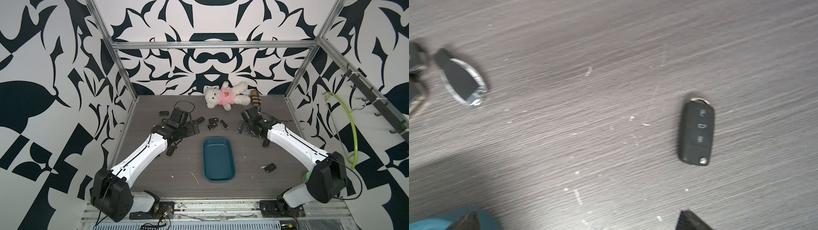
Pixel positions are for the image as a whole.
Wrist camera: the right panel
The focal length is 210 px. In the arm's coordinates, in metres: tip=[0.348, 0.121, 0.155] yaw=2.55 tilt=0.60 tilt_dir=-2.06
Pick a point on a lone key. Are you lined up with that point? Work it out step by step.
Lone key: at (696, 133)
Spot straight below the gripper: (594, 166)
Error right in the image ≈ 0.110 m
Error up in the image ≈ 0.037 m
Image right, in the arm's axes = (cos(yaw), sin(yaw)) = (cos(2.55), sin(2.55)) = (-0.830, 0.558)
Image up, in the arm's axes = (-sin(yaw), cos(yaw)) = (-0.558, -0.830)
Move = error right × image right + error up × image up = 0.110 × (-0.830, 0.558) + 0.037 × (-0.558, -0.830) = (-0.112, 0.031) m
Goal = tip + move = (0.348, 0.121) + (-0.112, 0.031) = (0.236, 0.152) m
Length of the move = √((-0.112)² + 0.031²) = 0.116 m
Lined up (within 0.02 m)? 0.116 ≥ 0.02, so no
